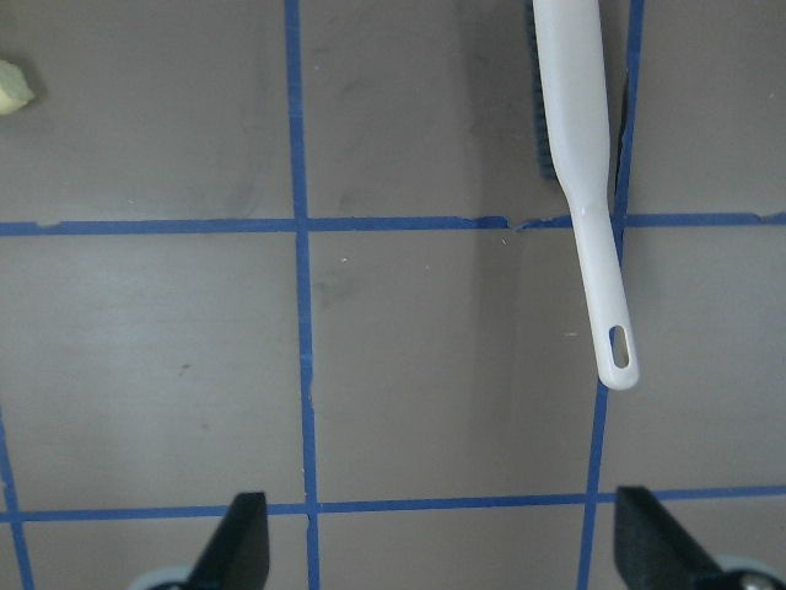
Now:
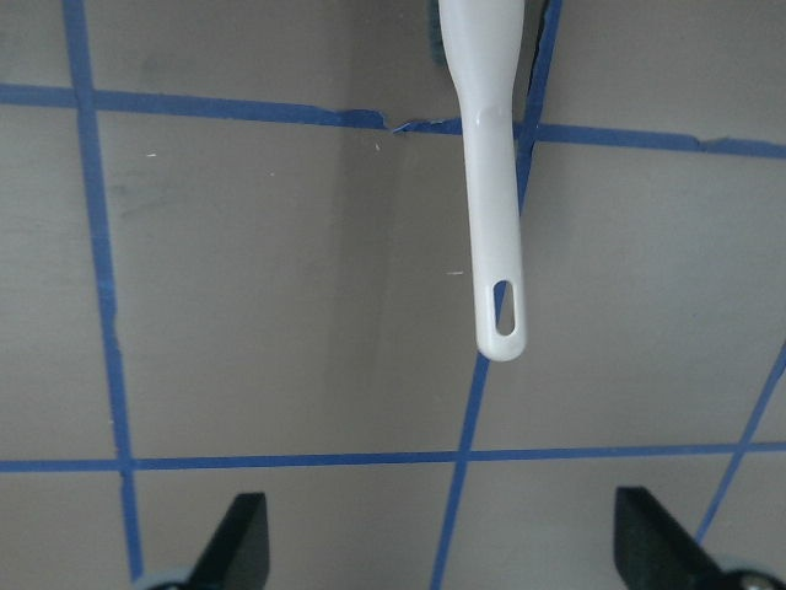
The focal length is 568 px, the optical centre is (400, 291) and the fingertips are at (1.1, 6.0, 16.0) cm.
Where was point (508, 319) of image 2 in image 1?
[623, 356]
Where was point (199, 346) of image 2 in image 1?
[372, 403]
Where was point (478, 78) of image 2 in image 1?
[580, 182]
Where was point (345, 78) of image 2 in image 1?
[478, 194]
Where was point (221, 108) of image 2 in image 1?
[392, 223]
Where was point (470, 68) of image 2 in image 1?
[574, 177]
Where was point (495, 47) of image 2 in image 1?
[591, 162]
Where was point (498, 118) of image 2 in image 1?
[598, 209]
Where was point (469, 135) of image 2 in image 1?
[578, 222]
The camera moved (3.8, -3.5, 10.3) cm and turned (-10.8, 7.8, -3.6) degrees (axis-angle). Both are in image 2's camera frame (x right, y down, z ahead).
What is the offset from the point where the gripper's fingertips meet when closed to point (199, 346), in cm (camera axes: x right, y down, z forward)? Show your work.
Same point in image 1: (372, 403)
Lens distortion: small
With the camera's turn undone = (372, 403) rotated by (10.8, -7.8, 3.6) degrees = (291, 291)
Parallax in x = 291 - 199 = 92 px
Pixels from centre = 291 - 400 = -109 px
Depth = (focal length * move right - pixels from centre * move ahead) / parallax = (568 * 3.8 - (-109) * 10.3) / 92 = (2158.4 - (-1122.7)) / 92 = 3281.1 / 92 = 35.7 cm
Right of the camera = (x - centre x) * depth / focal length = (199 - 400) * 35.7 / 568 = -12.6 cm
Down from the camera = (y - centre y) * depth / focal length = (346 - 291) * 35.7 / 568 = 3.5 cm
Offset = (right, down, depth) - fingertips = (-12.6, 3.5, 35.7) - (1.1, 6.0, 16.0) = (-13.7, -2.5, 19.7) cm
Is that point where the fingertips would close? no
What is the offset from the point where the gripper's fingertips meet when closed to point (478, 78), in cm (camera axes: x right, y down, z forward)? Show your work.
Same point in image 1: (580, 182)
Lens distortion: small
With the camera's turn undone = (580, 182) rotated by (10.8, -7.8, 3.6) degrees = (515, 81)
Parallax in x = 515 - 478 = 37 px
Pixels from centre = 515 - 400 = 115 px
Depth = (focal length * move right - pixels from centre * move ahead) / parallax = (568 * 3.8 - 115 * 10.3) / 37 = (2158.4 - 1184.5) / 37 = 973.9 / 37 = 26.3 cm
Right of the camera = (x - centre x) * depth / focal length = (478 - 400) * 26.3 / 568 = 3.6 cm
Down from the camera = (y - centre y) * depth / focal length = (78 - 291) * 26.3 / 568 = -9.9 cm
Offset = (right, down, depth) - fingertips = (3.6, -9.9, 26.3) - (1.1, 6.0, 16.0) = (2.5, -15.9, 10.3) cm
Is that point where the fingertips would close? no
